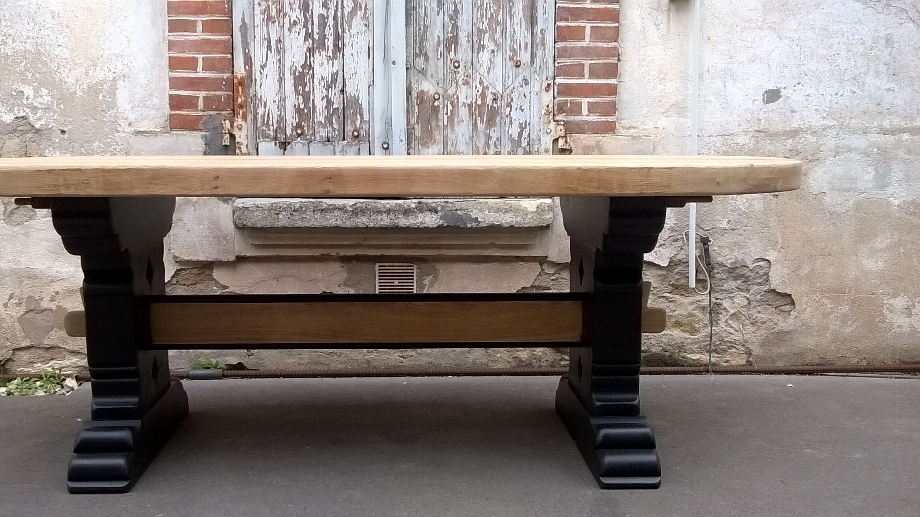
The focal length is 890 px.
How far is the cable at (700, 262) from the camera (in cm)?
311.0
